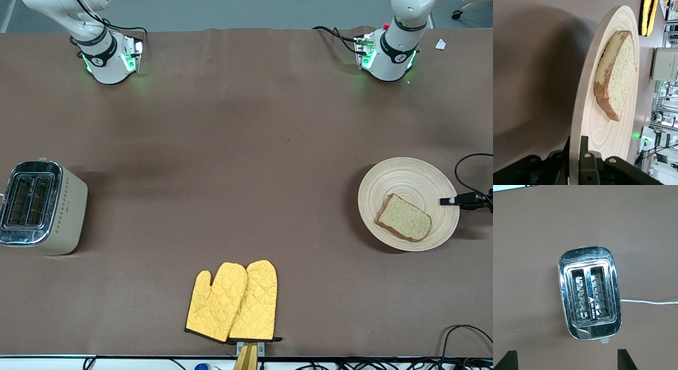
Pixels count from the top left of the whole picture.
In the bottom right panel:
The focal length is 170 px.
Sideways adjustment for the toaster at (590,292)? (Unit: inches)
I'd say 1.7in to the right.
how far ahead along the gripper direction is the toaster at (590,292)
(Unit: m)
Close to 0.287m.
